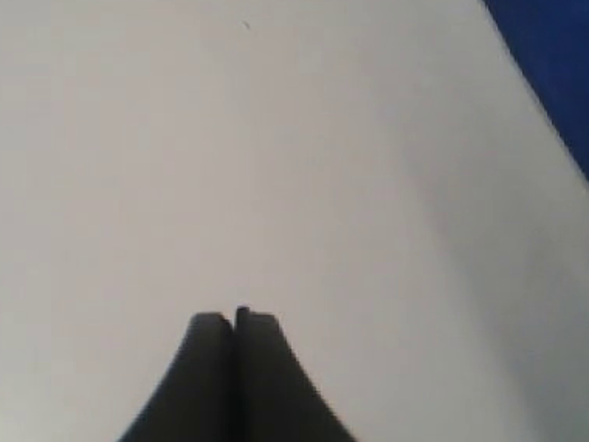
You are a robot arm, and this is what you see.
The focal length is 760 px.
measured depth of the point at (365, 377) - 14.3 inches.
the point at (351, 228) camera range - 15.3 inches.
depth at the point at (540, 166) - 15.8 inches.
straight-line distance the point at (396, 76) to the point at (351, 228) - 3.6 inches.
the point at (98, 295) camera range - 14.8 inches.
sensor-to-point at (169, 272) distance - 14.9 inches.
estimated depth of the point at (278, 34) - 16.9 inches.
